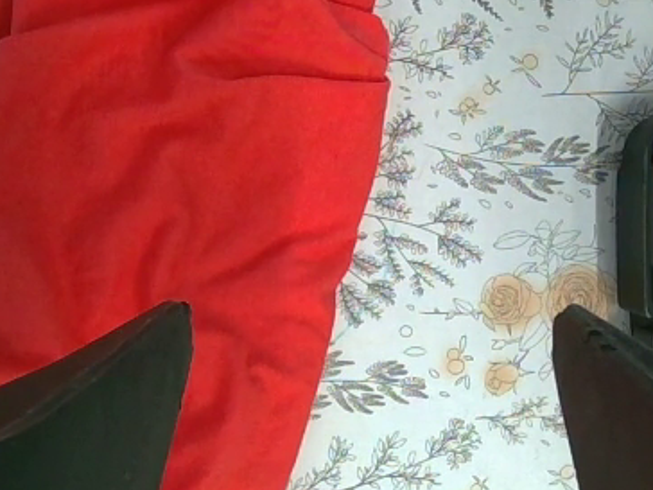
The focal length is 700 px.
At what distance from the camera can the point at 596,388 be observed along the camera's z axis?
0.382ft

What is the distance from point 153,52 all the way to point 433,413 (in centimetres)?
21.0

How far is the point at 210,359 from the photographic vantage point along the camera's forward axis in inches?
11.61

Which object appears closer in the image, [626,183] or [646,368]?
[646,368]

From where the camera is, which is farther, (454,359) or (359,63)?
(454,359)

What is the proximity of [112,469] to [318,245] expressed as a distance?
8.05 inches

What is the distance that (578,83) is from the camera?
0.352m

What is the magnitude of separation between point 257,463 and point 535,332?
15.3 centimetres

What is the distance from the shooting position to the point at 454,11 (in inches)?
13.28

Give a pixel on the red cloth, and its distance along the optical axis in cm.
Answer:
(115, 148), 27.6 cm

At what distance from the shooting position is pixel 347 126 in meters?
0.298

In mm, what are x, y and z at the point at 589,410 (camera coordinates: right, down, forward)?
(47, 29, 121)

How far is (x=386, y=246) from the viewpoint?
336 millimetres

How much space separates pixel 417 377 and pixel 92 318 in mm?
152

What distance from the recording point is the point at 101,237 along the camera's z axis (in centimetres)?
28.3

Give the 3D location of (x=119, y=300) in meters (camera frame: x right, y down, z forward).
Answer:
(-0.082, 0.022, 0.288)

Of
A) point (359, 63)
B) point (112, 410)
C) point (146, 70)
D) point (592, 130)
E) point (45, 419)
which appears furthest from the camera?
point (592, 130)

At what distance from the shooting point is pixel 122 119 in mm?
273
